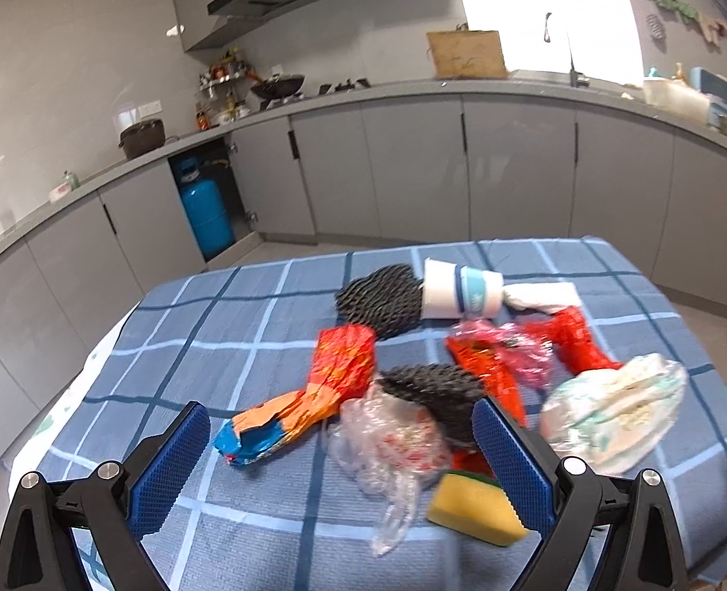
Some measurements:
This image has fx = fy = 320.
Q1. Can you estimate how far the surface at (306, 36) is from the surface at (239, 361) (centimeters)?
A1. About 214.1 cm.

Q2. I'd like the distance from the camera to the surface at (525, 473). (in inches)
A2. About 2.8 in.

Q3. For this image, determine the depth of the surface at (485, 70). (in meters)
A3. About 1.201 m.

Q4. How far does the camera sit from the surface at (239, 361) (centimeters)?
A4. About 37.0 cm.

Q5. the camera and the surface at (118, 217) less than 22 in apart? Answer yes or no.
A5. No.

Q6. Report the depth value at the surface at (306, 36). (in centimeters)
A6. About 157.7 cm.

